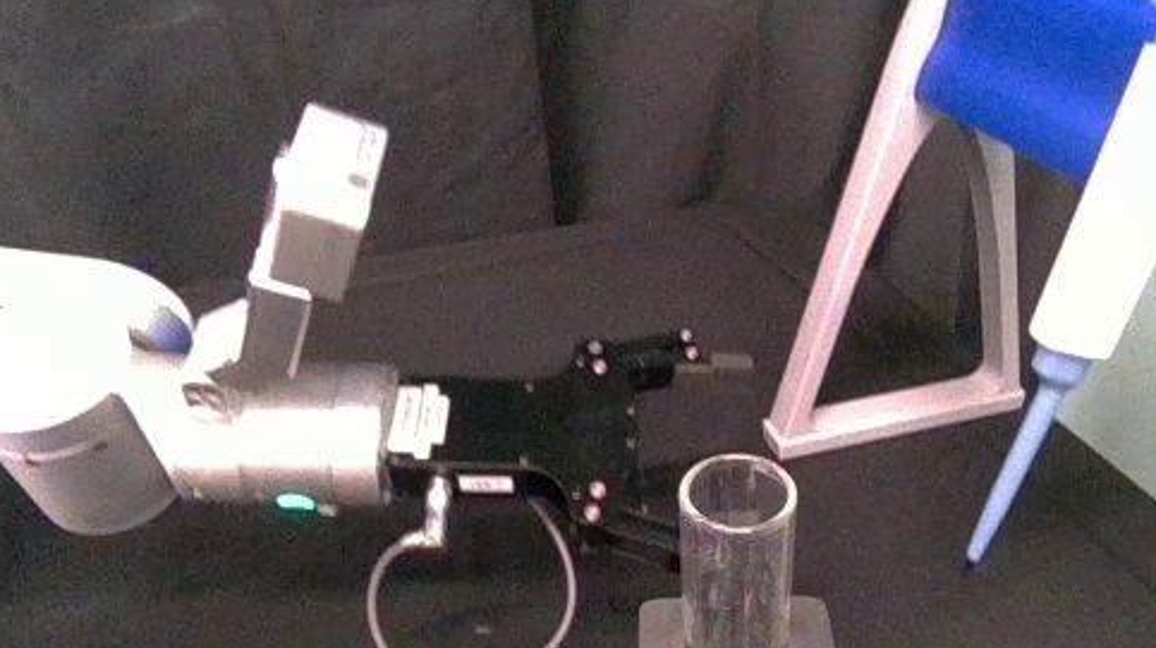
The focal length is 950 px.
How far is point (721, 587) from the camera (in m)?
0.135
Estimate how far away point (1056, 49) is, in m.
0.374
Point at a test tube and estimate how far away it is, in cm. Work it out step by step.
Location: (735, 496)
Endpoints: (685, 637), (788, 637)
Span in pixels = 788 - 685 = 103 px
True span ≈ 1.5 cm
Depth = focal length · true span / span in pixels = 950 · 1.5 / 103 = 13.8 cm
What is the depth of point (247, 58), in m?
0.676
